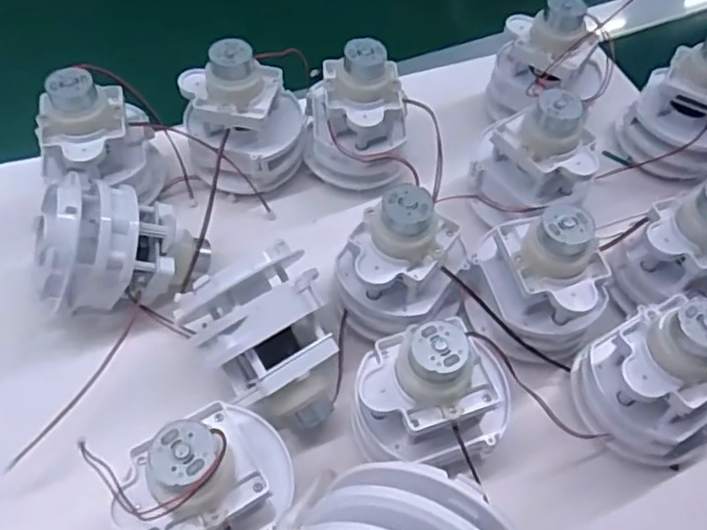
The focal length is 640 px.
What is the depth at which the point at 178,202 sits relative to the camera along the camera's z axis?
1.320 ft

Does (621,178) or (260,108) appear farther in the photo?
(621,178)

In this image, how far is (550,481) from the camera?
1.069 ft

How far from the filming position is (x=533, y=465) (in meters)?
0.327

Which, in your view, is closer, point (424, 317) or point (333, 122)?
point (424, 317)

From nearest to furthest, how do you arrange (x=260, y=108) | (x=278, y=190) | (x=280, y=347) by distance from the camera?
(x=280, y=347)
(x=260, y=108)
(x=278, y=190)

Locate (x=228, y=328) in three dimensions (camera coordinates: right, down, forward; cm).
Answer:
(-5.6, 2.8, 28.6)

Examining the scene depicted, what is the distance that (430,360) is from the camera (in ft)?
0.831

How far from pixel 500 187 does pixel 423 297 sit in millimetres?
93

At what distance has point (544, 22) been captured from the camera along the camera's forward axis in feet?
1.293

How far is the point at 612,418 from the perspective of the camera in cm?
30.0

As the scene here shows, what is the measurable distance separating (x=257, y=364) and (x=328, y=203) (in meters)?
0.140

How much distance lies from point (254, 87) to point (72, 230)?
0.130 metres

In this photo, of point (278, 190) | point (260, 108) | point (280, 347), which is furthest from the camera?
point (278, 190)

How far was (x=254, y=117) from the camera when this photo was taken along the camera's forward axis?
36.2cm

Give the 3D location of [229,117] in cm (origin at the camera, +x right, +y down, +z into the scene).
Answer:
(-7.0, -8.3, 36.3)

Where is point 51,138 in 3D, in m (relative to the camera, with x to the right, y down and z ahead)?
(-0.164, -0.069, 0.350)

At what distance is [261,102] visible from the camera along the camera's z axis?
36.7cm

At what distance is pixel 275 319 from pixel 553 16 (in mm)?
254

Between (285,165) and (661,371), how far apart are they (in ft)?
0.788

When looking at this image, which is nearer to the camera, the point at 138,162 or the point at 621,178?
the point at 138,162

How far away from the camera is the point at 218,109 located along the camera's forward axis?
361 millimetres

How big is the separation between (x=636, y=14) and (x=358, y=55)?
1.264m
